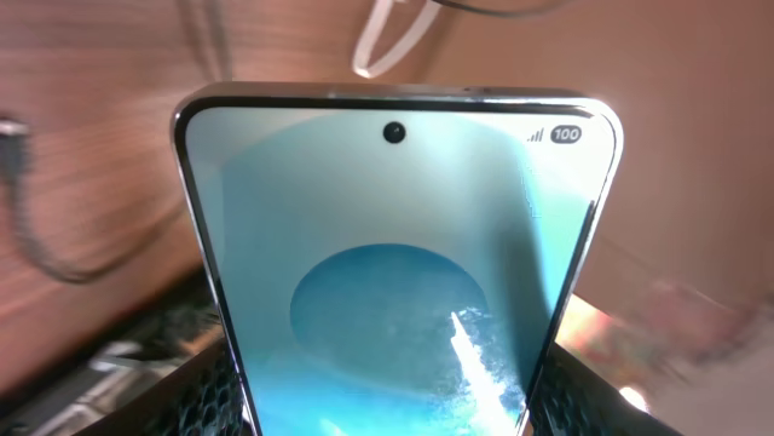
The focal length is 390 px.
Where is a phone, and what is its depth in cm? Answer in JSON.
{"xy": [396, 201], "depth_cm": 6.6}
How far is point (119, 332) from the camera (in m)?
0.357
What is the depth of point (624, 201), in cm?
75.9
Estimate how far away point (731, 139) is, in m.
0.655
